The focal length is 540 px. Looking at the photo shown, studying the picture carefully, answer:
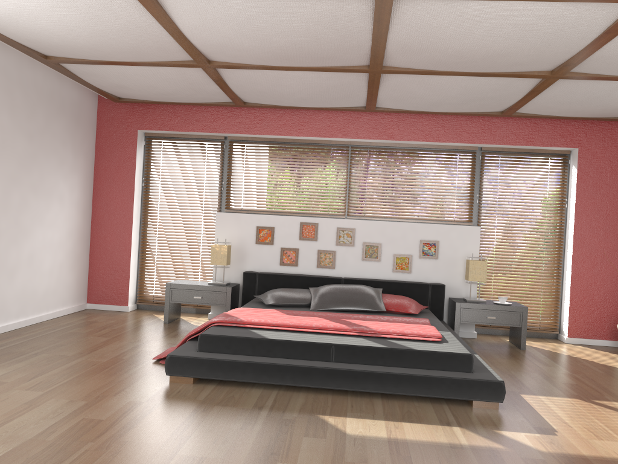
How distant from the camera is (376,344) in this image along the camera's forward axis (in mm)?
3638

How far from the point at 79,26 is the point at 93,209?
9.98 ft

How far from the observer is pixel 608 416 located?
3356 mm

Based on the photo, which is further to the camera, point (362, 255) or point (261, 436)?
point (362, 255)

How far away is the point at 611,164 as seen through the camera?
573cm

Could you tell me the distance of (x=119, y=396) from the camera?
3209 millimetres

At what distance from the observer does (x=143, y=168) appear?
251 inches

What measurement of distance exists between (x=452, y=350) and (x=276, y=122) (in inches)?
136

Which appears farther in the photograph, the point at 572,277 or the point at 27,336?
the point at 572,277

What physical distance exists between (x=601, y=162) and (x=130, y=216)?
5253 mm

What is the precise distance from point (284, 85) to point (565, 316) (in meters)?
3.90

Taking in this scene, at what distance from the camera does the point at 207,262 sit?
631 cm

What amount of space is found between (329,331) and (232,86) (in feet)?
8.30

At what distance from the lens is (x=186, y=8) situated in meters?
3.27

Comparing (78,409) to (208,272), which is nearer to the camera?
(78,409)

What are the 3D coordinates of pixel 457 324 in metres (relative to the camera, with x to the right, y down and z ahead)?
(1.48, 0.92, 5.33)

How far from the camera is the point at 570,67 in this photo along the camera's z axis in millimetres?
3934

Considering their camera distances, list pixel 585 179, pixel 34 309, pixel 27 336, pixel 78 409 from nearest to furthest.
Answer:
pixel 78 409 < pixel 27 336 < pixel 34 309 < pixel 585 179

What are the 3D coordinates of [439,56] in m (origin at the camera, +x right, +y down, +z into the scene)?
(0.92, -1.24, 3.78)

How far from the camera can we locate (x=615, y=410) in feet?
11.4

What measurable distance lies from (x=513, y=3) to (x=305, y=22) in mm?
1202

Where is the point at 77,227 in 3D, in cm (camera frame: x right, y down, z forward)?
(-256, -5, 593)

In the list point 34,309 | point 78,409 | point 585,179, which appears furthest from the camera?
point 585,179
